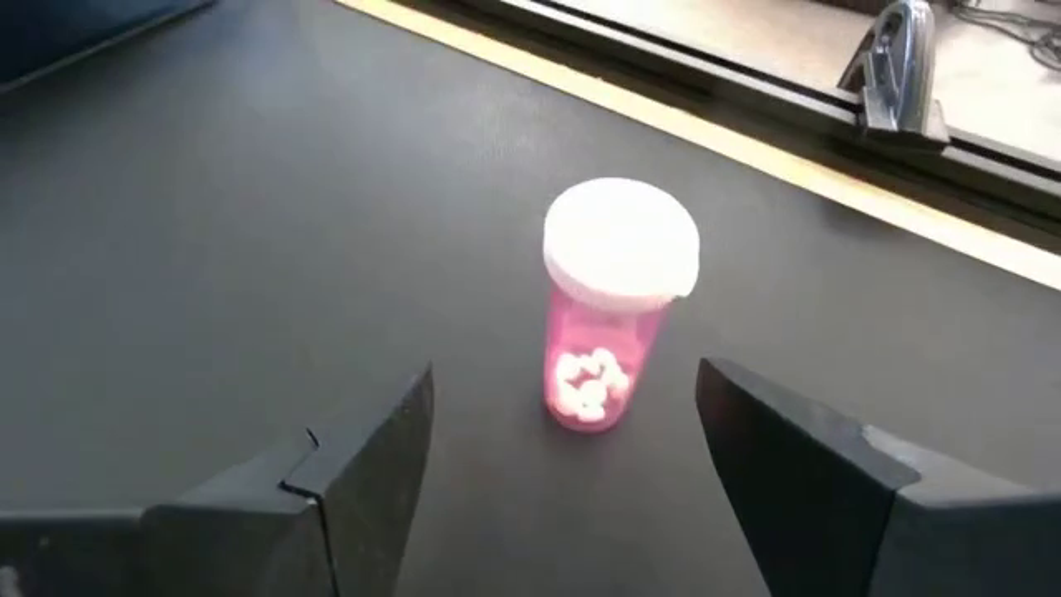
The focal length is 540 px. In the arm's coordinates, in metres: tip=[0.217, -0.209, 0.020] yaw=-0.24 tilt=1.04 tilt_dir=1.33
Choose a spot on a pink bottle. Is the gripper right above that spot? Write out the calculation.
Pink bottle: pixel (614, 307)
Where the gripper would land: (580, 384)
Gap right in the image ≈ 0.003 m
Gap up in the image ≈ 0.001 m
Image right, in the arm's axes = (cos(yaw), sin(yaw)) = (cos(-0.24), sin(-0.24)) = (0.971, -0.238)
Image up, in the arm's axes = (-sin(yaw), cos(yaw)) = (0.238, 0.971)
Move = gap right * image right + gap up * image up = 0.003 * (0.971, -0.238) + 0.001 * (0.238, 0.971) = (0.003, 0.000) m
New position = tip + move = (0.217, -0.209) + (0.003, 0.000) = (0.220, -0.209) m
Distance to move = sqrt(0.003^2 + 0.000^2) = 0.003 m
Lined up (within 0.02 m)? 0.003 < 0.02, so yes
